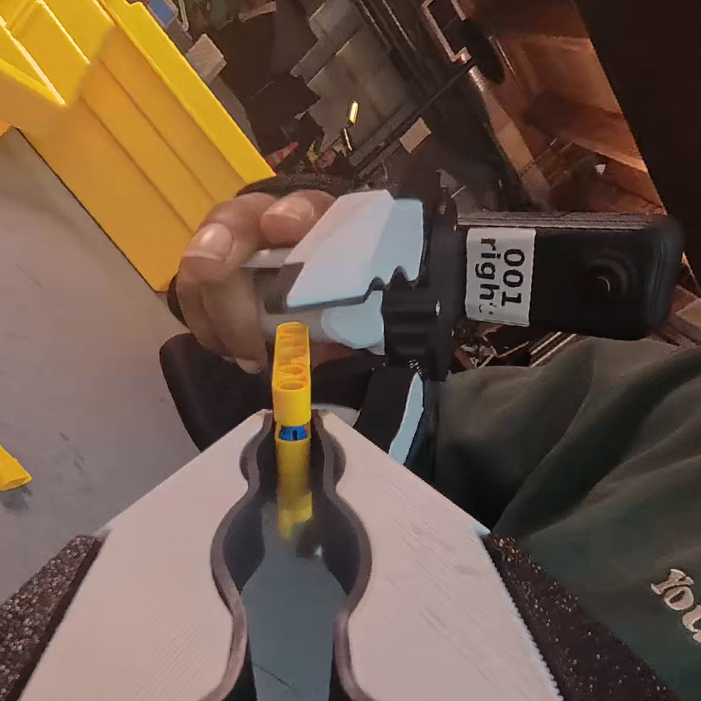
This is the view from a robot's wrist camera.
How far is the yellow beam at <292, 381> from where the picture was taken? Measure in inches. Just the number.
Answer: 4.9
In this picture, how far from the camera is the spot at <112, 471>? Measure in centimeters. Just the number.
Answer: 25.8
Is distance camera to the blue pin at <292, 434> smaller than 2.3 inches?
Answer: No.
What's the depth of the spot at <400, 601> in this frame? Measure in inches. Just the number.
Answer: 3.1
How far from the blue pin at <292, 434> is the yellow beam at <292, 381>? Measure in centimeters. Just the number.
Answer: 1.1
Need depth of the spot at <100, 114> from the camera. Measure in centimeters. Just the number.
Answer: 43.6
